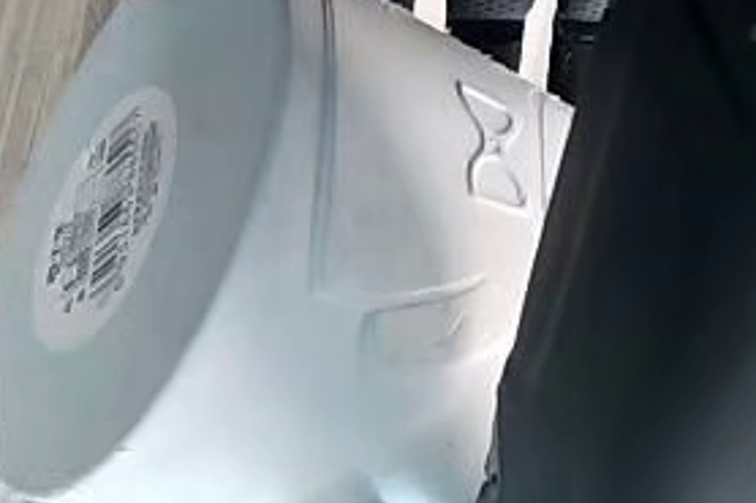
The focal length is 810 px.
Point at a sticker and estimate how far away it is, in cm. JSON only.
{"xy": [110, 205], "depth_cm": 9.5}
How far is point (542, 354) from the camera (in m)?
0.060
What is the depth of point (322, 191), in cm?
7.6
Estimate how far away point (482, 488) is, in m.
0.084
